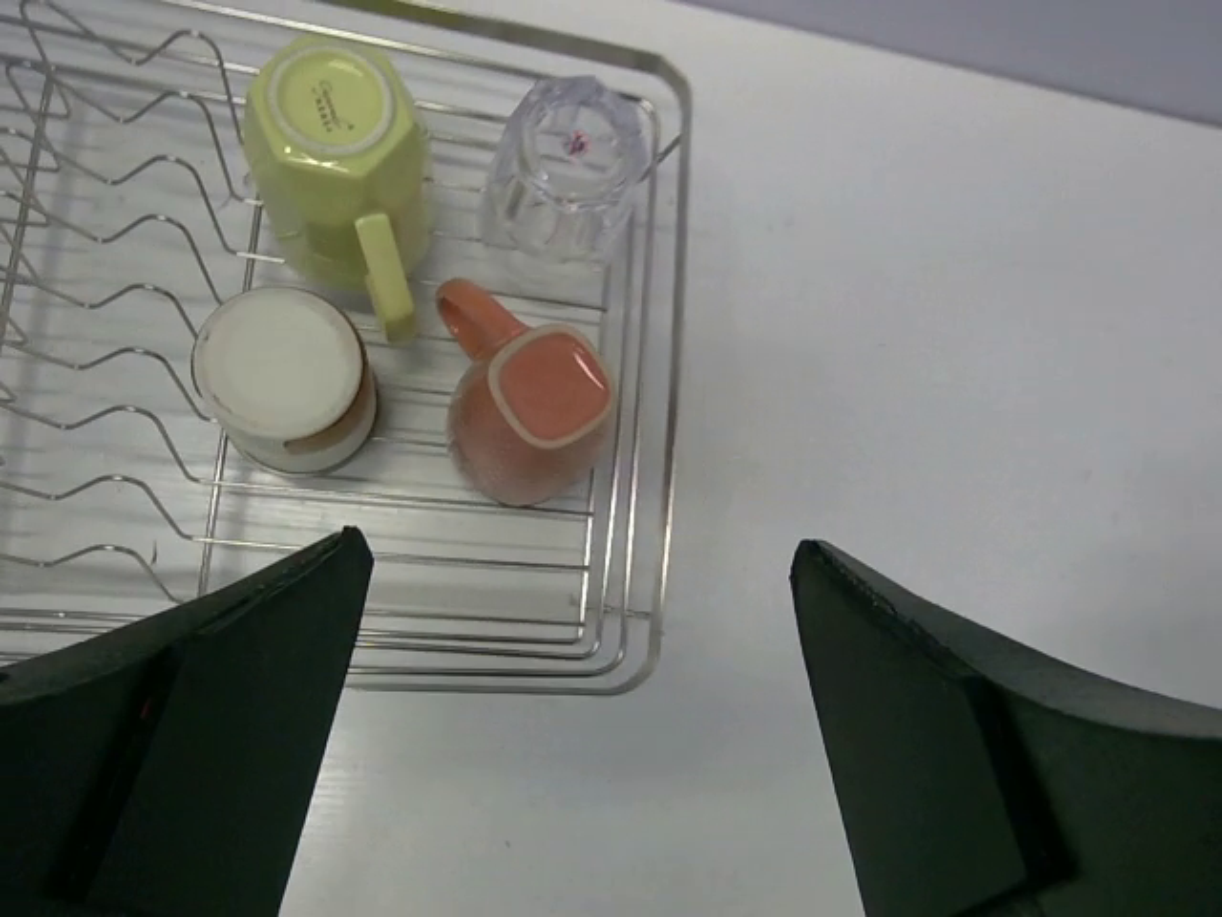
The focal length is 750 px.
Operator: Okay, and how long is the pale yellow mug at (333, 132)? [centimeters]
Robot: Roughly 11.8 cm
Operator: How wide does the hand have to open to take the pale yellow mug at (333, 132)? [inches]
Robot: Roughly 2.7 in
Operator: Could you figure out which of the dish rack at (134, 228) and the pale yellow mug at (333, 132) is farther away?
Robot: The dish rack
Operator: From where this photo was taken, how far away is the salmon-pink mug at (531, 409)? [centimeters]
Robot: Roughly 30.9 cm
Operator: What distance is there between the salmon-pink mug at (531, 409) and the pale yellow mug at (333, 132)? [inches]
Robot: Roughly 5.3 in
